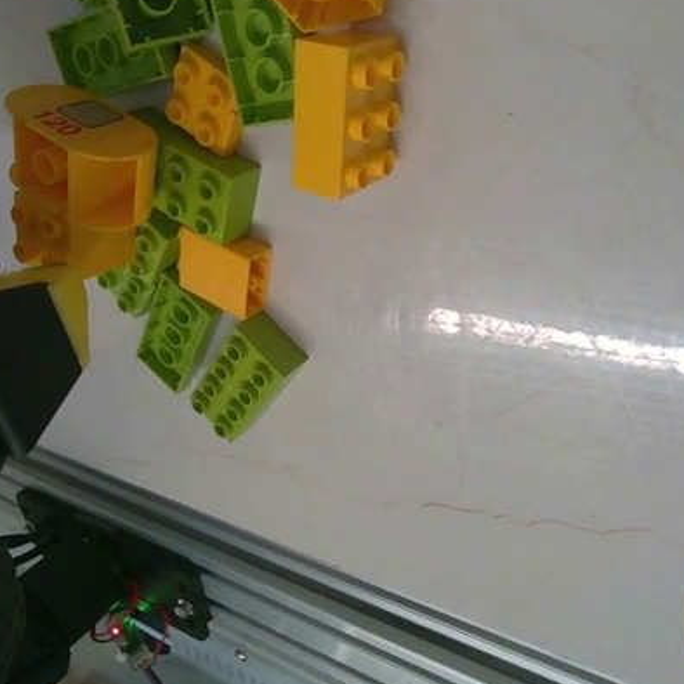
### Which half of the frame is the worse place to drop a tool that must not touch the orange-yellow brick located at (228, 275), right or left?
left

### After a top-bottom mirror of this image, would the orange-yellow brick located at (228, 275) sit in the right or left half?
left

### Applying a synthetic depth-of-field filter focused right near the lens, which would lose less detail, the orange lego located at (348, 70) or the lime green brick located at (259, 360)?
the orange lego

